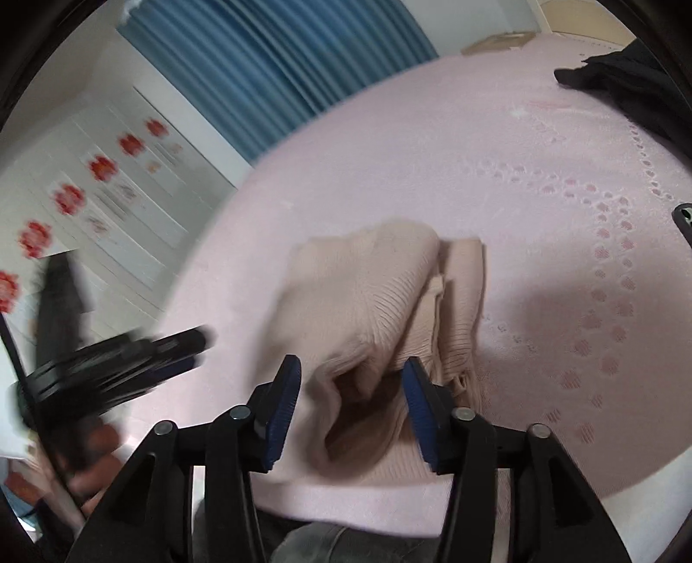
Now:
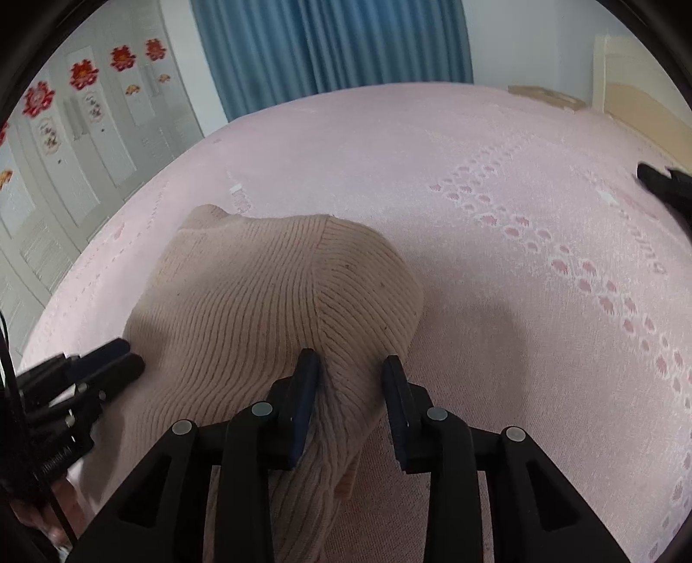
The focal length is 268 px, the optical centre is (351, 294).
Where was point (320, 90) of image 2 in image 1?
[316, 111]
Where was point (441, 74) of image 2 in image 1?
[408, 59]
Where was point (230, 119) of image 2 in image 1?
[251, 161]
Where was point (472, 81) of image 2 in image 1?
[435, 54]
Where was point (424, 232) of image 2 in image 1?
[391, 186]
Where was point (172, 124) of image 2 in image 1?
[200, 183]
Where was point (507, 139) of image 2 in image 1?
[448, 106]
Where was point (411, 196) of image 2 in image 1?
[384, 172]
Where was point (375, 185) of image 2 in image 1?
[366, 173]
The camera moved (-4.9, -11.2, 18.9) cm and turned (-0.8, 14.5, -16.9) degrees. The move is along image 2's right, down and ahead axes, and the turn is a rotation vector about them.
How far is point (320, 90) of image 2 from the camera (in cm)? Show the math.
Same point in image 1: (316, 111)
Lens distortion: too large to triangulate
Depth ≈ 149.6 cm
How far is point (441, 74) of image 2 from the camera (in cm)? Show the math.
Same point in image 1: (408, 59)
Lens distortion: too large to triangulate
Depth ≈ 130.0 cm
